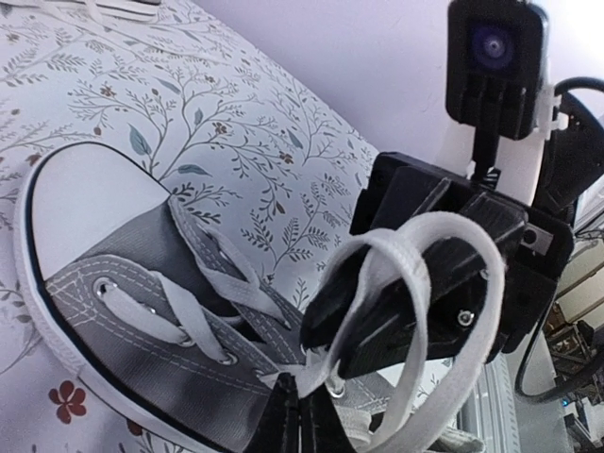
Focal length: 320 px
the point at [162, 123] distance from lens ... 23 centimeters
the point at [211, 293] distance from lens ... 11 centimeters
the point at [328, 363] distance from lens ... 8 centimeters
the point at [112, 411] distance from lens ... 10 centimeters
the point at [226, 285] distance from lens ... 12 centimeters
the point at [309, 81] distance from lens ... 55 centimeters
